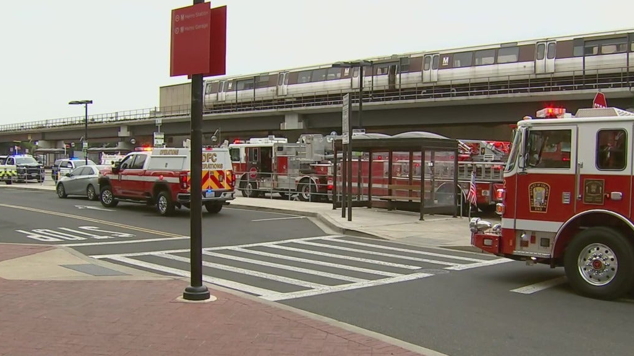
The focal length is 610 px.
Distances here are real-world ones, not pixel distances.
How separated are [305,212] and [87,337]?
15.3m

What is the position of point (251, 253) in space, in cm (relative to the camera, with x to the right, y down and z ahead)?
(-133, 154, 1242)

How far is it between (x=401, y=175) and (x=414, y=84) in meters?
19.5

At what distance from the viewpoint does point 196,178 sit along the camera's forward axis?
710cm

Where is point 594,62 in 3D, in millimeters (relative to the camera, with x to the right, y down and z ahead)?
(14171, -5919, 31107)

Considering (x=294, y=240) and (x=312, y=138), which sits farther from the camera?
(x=312, y=138)

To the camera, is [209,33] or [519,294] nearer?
[209,33]

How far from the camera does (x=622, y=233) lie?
8.37 meters

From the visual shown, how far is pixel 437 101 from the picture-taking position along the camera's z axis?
128 ft

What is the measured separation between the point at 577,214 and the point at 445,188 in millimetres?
11276

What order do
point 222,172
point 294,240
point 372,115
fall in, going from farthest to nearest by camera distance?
point 372,115 > point 222,172 > point 294,240

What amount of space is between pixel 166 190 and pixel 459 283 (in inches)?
496

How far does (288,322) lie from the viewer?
638cm

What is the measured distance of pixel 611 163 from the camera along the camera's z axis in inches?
332

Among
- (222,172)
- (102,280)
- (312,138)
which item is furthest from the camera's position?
(312,138)

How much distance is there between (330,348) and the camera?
18.1 ft

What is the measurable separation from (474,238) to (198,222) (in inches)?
187

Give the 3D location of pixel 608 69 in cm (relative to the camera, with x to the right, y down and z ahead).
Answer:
(1481, -551, 3094)

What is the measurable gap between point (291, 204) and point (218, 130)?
22.3 ft

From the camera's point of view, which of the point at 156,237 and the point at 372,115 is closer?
the point at 156,237

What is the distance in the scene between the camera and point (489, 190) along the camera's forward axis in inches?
774

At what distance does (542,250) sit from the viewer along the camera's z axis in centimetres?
908

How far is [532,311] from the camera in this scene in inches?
304
